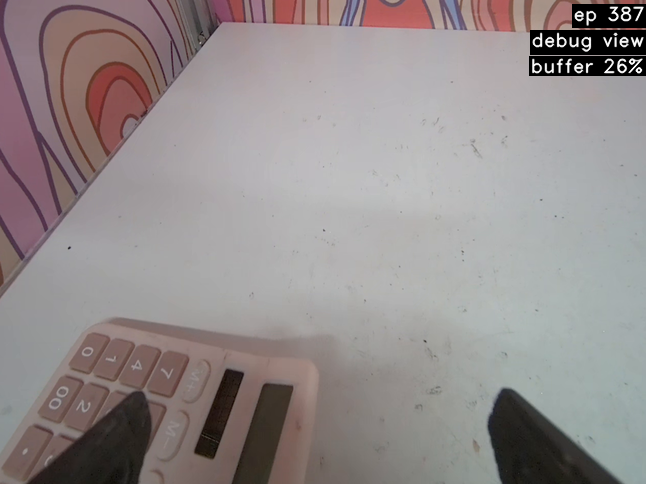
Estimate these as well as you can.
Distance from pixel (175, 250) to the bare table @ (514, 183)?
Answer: Approx. 0.256 m
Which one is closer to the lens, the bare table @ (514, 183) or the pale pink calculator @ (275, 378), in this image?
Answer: The pale pink calculator
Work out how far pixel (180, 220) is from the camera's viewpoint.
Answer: Approx. 0.256 m
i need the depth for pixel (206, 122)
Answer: Approx. 0.324 m
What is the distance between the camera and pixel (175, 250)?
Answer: Approx. 0.240 m
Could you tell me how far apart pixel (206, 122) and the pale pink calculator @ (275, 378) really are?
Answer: Approx. 0.253 m
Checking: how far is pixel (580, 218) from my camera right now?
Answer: Approx. 0.241 m
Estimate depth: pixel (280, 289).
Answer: Approx. 0.220 m
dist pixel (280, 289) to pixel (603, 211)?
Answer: Approx. 0.232 m
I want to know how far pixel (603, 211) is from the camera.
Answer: Approx. 0.244 m
